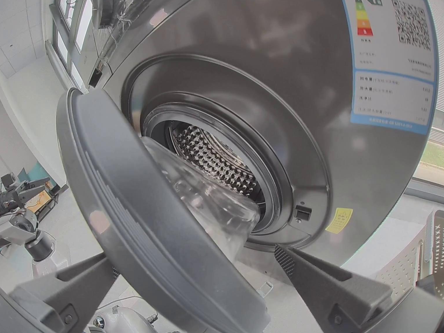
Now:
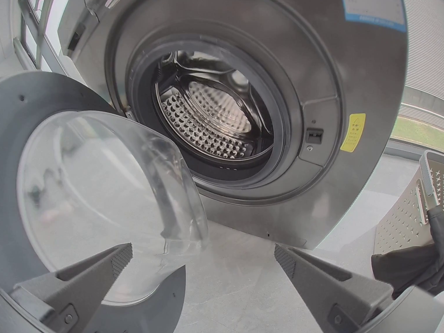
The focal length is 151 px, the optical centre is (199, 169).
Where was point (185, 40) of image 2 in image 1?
[187, 113]
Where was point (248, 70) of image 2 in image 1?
[241, 152]
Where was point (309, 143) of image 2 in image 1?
[298, 217]
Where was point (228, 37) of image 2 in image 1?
[225, 119]
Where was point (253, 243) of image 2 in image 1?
[251, 275]
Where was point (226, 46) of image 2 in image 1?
[223, 126]
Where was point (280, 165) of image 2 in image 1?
[272, 225]
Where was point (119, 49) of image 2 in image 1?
[133, 101]
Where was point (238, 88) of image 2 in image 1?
hidden
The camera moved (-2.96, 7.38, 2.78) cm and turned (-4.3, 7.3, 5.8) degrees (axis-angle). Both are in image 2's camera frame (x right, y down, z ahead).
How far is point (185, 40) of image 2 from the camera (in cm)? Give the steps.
In image 1: (187, 113)
Lens distortion: too large to triangulate
Estimated depth ≈ 15.1 cm
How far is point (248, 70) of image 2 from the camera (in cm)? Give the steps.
In image 1: (241, 152)
Lens distortion: too large to triangulate
Estimated depth ≈ 14.9 cm
